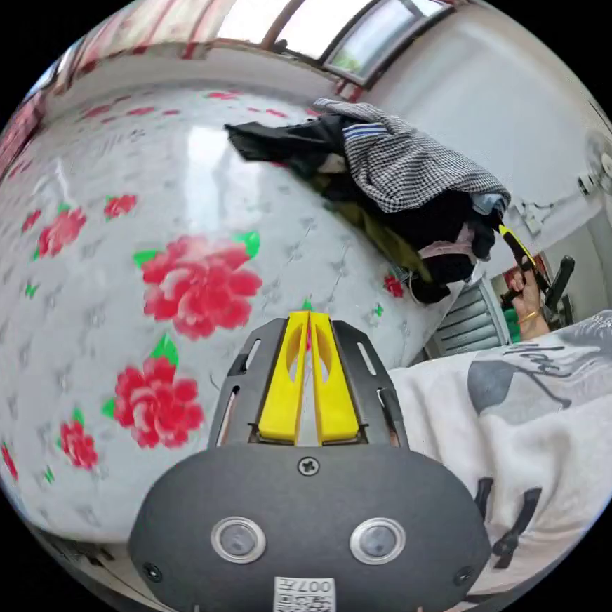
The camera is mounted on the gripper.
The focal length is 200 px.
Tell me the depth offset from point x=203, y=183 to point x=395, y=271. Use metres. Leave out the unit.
0.14
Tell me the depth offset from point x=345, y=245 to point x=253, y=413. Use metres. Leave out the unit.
-0.38
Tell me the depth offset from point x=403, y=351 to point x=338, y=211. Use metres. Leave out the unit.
0.10
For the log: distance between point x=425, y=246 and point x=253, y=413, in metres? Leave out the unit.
0.55
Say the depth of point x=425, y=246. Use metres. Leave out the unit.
0.45
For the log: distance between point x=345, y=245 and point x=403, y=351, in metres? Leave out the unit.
0.27
